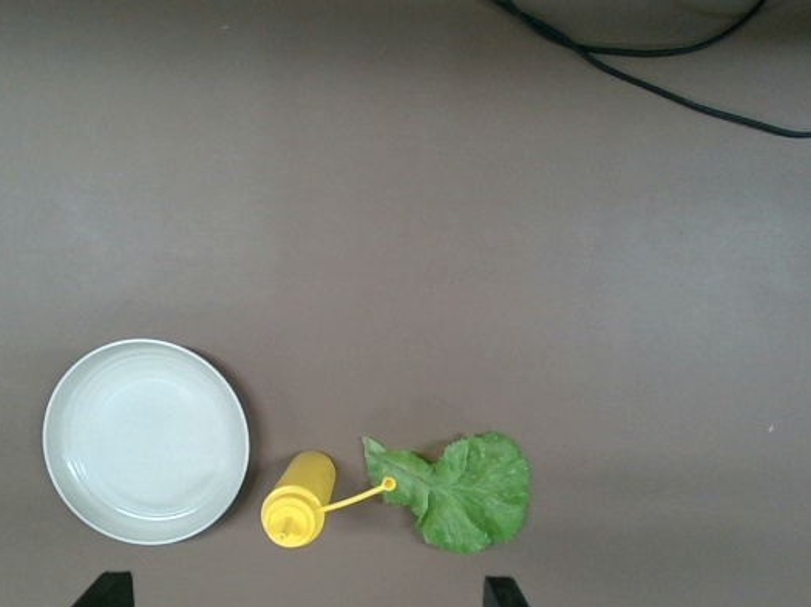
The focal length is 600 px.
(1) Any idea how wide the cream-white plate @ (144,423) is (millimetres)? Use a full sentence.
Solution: The span of the cream-white plate @ (144,423) from edge to edge is 195 millimetres.
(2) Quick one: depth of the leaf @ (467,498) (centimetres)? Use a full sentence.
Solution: The leaf @ (467,498) lies at roughly 56.9 centimetres from the camera.
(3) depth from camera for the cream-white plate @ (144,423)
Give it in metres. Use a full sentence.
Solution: Relative to the camera, the cream-white plate @ (144,423) sits at a depth of 0.582 metres.
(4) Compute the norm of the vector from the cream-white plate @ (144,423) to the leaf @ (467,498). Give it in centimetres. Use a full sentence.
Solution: The estimated distance from the leaf @ (467,498) to the cream-white plate @ (144,423) is 32.0 centimetres.
